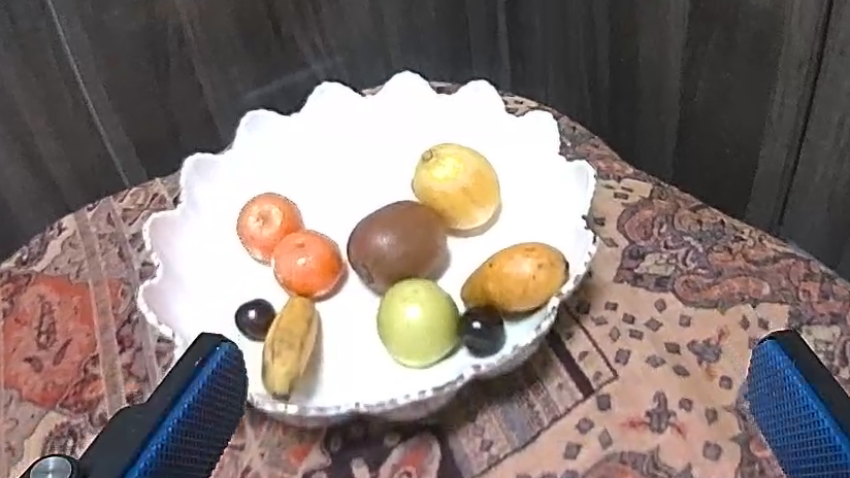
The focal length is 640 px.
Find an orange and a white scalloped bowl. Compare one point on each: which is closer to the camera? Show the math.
Orange: pixel (306, 261), depth ≈ 38.1 cm
White scalloped bowl: pixel (346, 154), depth ≈ 47.4 cm
Depths: 38.1 < 47.4
Closer to the camera: orange
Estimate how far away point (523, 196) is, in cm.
42.5
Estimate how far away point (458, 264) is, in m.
0.41
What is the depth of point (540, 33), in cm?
65.8
